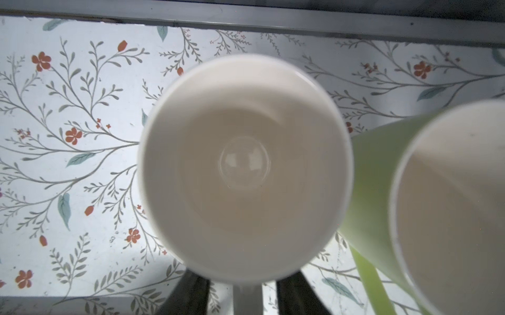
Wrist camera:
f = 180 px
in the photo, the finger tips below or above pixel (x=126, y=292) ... above
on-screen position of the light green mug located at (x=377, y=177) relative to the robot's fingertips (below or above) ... above
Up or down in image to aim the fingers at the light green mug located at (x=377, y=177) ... up
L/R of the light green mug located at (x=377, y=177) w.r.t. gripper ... right
